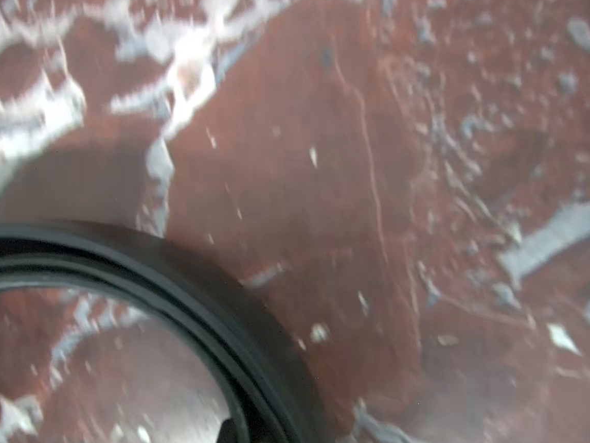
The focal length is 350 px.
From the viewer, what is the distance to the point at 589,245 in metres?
0.107

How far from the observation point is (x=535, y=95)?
108 millimetres

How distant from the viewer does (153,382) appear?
111 mm

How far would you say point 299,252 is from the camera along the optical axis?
0.360ft

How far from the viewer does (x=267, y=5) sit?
0.111 metres

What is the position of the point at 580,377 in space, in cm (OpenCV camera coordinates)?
(7.7, 4.0, 10.7)

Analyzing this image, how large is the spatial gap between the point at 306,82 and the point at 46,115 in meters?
0.092

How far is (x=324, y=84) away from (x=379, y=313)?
0.067 metres

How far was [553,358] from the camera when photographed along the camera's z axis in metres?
0.107

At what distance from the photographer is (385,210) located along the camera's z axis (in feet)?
0.357

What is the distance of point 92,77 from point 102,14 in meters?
0.020

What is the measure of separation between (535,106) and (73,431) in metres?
0.176

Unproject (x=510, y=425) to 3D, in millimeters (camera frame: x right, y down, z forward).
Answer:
(60, 54, 107)

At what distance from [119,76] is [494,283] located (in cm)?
13.2

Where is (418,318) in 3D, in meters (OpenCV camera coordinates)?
(0.035, 0.027, 0.108)

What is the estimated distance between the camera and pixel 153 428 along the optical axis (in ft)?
0.364

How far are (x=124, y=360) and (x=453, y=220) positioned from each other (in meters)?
0.114

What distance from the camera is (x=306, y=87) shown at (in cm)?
11.0
